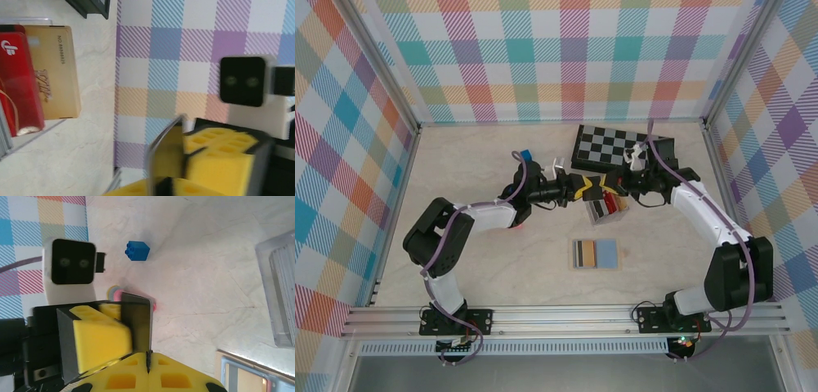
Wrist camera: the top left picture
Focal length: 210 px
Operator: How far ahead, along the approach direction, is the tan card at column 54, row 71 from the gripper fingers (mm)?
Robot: The forward distance from the fingertips along the approach axis to the tan card at column 54, row 71 is 123 millimetres.
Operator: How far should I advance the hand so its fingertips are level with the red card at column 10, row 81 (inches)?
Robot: Along where the gripper points, the separation between its tips and the red card at column 10, row 81 is 3.6 inches.
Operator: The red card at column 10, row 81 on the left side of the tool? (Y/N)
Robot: Y
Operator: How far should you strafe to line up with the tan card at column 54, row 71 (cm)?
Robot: The side-to-side move that centers the gripper on the tan card at column 54, row 71 is 9.8 centimetres left.
